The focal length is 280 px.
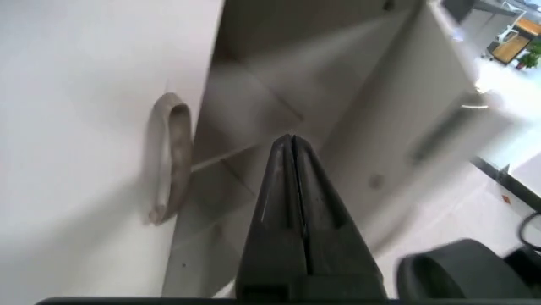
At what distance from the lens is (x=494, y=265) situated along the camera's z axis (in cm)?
26.8

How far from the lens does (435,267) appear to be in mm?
269

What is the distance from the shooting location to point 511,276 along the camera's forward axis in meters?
0.261

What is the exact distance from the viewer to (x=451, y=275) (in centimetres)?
25.6

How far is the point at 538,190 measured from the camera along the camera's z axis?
5.669ft

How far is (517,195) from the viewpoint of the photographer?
178.7 cm

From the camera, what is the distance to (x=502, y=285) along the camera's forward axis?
0.253 meters

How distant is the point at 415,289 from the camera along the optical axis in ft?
0.846

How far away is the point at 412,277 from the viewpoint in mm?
265
